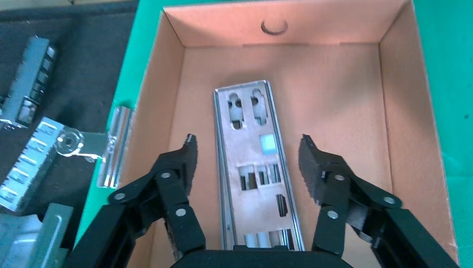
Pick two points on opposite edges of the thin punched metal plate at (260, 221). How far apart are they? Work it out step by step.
Real span ≈ 6.2 cm
Edge pixels: (219, 176), (285, 164)
Apparent span = √((285 − 219)² + (176 − 164)²) = 67 px
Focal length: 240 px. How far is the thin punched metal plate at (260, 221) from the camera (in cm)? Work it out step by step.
Depth = focal length × real span / apparent span = 240 × 6.2 / 67 = 22.2 cm
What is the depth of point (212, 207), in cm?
23.1
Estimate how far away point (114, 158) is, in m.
0.221
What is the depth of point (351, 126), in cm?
23.9
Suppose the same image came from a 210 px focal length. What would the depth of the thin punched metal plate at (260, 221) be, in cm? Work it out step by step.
Depth = focal length × real span / apparent span = 210 × 6.2 / 67 = 19.4 cm
